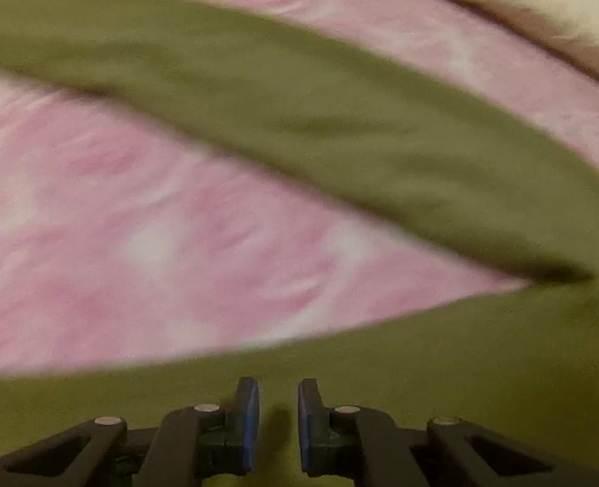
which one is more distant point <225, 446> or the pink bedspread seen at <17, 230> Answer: the pink bedspread seen at <17, 230>
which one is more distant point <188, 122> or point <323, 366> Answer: point <188, 122>
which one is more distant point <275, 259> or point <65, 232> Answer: point <275, 259>
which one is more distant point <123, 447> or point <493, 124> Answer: point <493, 124>
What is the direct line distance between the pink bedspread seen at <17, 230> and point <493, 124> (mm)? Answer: approximately 360mm
